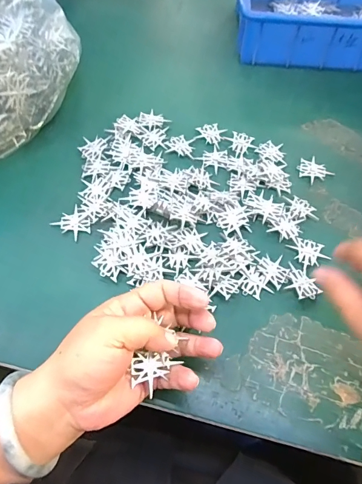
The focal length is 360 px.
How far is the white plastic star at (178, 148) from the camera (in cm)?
42.3
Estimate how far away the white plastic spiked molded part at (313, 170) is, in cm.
41.5
